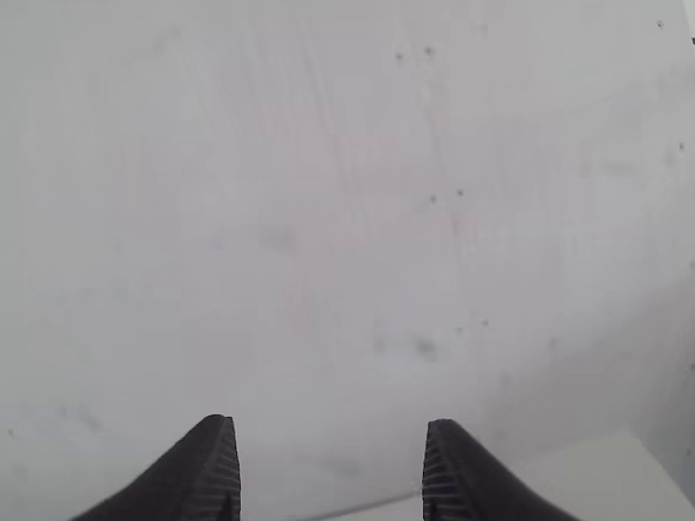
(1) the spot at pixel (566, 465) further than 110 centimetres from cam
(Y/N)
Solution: N
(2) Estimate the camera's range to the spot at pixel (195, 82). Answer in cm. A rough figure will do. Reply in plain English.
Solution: In this image, the depth of the spot at pixel (195, 82) is roughly 68 centimetres.
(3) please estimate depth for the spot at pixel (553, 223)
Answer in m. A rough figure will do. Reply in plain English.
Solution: The spot at pixel (553, 223) lies at roughly 0.75 metres from the camera.
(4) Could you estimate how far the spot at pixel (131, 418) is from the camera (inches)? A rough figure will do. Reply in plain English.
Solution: Looking through the camera, the spot at pixel (131, 418) is about 31 inches away.
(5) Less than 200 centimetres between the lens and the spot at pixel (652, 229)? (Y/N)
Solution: Y
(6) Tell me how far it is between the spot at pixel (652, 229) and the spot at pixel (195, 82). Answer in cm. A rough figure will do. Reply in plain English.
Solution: Measured in 3D, the distance from the spot at pixel (652, 229) to the spot at pixel (195, 82) is 58 centimetres.
